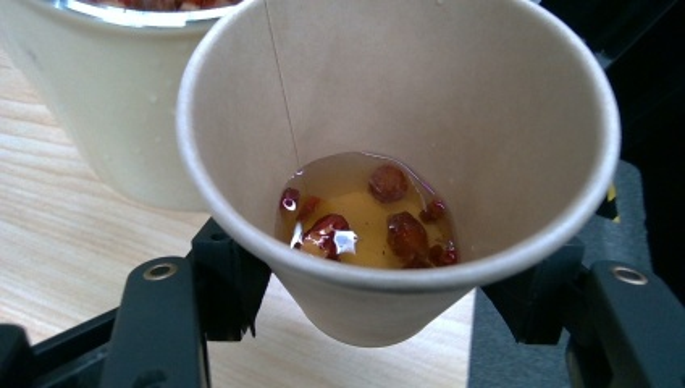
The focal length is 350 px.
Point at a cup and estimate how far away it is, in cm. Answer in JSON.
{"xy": [458, 86], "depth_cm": 9.2}
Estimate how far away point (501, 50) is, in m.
0.08
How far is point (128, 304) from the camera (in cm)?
6.0
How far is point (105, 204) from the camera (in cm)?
19.0
